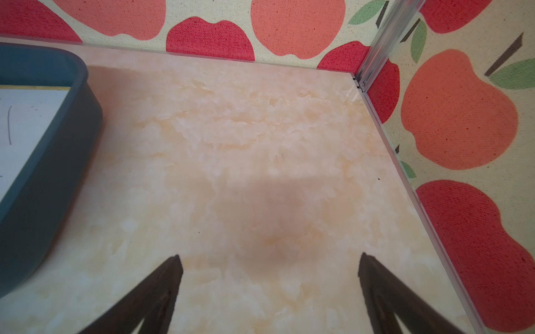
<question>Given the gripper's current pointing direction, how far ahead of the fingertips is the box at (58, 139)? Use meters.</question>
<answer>About 0.10 m, forward only.</answer>
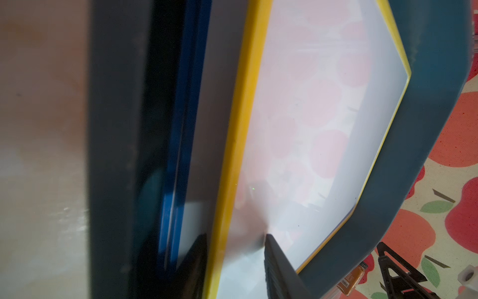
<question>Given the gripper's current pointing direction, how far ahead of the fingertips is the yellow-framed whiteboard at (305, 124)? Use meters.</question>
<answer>About 0.02 m, forward only.</answer>
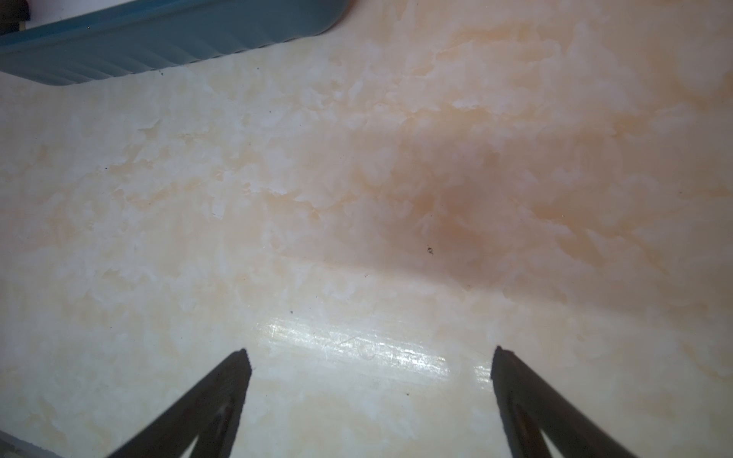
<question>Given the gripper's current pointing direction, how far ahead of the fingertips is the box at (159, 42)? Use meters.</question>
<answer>About 0.16 m, forward only.</answer>
